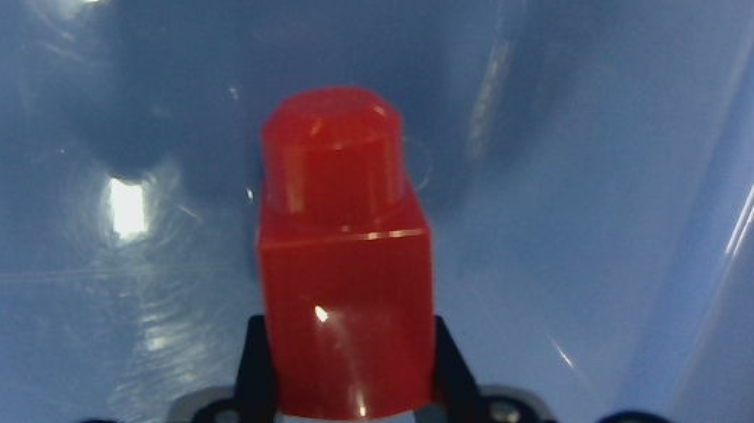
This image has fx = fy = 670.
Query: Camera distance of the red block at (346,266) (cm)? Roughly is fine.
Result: Roughly 13 cm from the viewpoint.
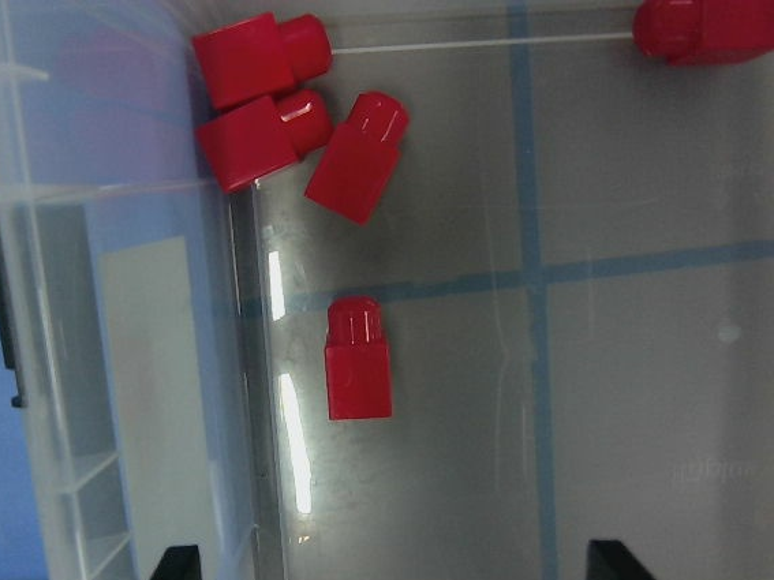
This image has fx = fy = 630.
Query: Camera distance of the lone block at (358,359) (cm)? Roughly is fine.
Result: Roughly 30 cm from the viewpoint.
